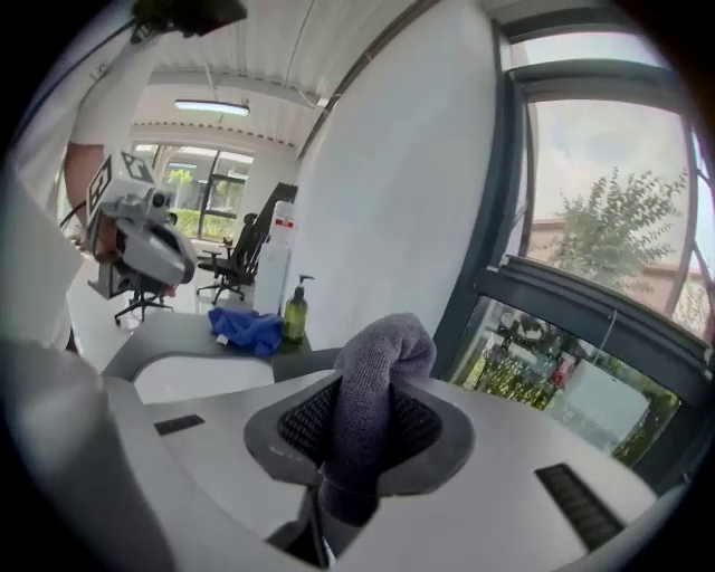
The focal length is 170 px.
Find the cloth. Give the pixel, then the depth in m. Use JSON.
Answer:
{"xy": [380, 369], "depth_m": 0.087}

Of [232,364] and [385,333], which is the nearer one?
[385,333]

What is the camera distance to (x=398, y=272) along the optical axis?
0.374m

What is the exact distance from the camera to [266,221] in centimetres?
206.5

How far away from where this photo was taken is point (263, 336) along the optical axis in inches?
14.86

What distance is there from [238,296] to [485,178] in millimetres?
2758

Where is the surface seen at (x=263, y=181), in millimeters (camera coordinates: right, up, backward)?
(-2089, 2278, -2960)

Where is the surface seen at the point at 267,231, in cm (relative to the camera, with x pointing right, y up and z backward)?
(-128.0, 77.2, -208.1)

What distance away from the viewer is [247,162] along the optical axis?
2.865 metres

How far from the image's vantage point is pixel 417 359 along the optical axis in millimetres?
103

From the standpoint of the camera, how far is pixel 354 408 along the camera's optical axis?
0.257 feet

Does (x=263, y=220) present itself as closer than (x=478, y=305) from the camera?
No

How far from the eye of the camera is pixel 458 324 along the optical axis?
481mm

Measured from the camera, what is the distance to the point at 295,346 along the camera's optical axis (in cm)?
42.4

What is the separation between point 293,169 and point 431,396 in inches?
170.35

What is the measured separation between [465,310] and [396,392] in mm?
489

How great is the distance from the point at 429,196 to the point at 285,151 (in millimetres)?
4200

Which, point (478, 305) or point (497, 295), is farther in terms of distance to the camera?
point (478, 305)
